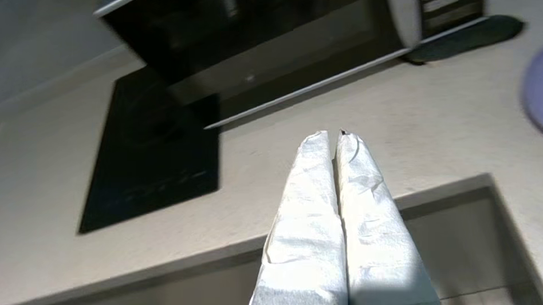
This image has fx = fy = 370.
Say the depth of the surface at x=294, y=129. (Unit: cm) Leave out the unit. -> 62.3
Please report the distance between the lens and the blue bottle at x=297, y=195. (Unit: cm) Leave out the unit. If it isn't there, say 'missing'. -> missing
